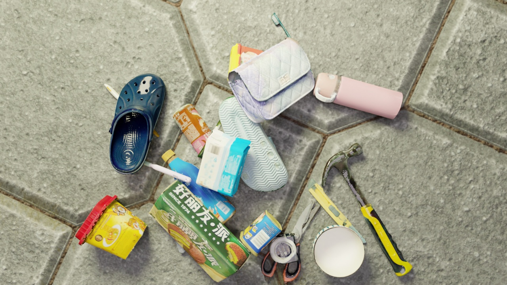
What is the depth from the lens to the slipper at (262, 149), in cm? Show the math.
Edges: (227, 98), (273, 190)
Physical span across the view ≈ 24.4 cm
Apparent span = sqrt((273 - 227)^2 + (190 - 98)^2) = 103 px
Focal length ≈ 360 px
Distance from the camera = focal length * physical span / apparent span = 360 * 24.4 / 103 = 85.3 cm
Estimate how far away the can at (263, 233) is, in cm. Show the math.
Edges: (246, 247), (275, 218)
Physical span across the view ≈ 9.5 cm
Apparent span = sqrt((275 - 246)^2 + (247 - 218)^2) = 41 px
Distance from the camera = focal length * physical span / apparent span = 360 * 9.5 / 41 = 83.4 cm
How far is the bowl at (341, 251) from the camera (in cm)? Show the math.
Edges: (338, 225), (338, 277)
Physical span across the view ≈ 12.2 cm
Apparent span = 277 - 225 = 52 px
Distance from the camera = focal length * physical span / apparent span = 360 * 12.2 / 52 = 84.5 cm
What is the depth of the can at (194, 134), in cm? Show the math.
Edges: (174, 112), (202, 155)
Physical span across the view ≈ 12.2 cm
Apparent span = sqrt((202 - 174)^2 + (155 - 112)^2) = 51 px
Distance from the camera = focal length * physical span / apparent span = 360 * 12.2 / 51 = 86.1 cm
